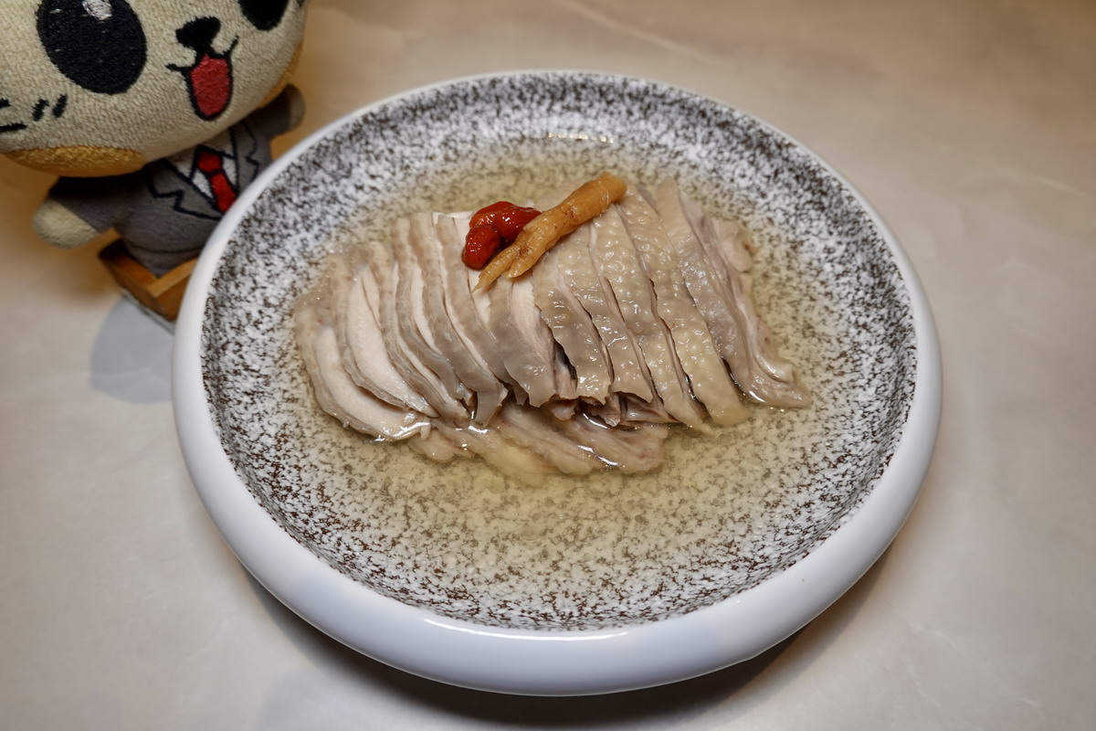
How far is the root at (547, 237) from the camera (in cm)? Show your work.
Edge pixels: (474, 289), (619, 178)
Real size ~ 6.4 cm
Apparent size = sqrt((619 - 474)**2 + (289 - 178)**2) = 183 px
Focal length ~ 730 px
Distance = focal length * real size / apparent size = 730 * 6.4 / 183 = 25.5 cm
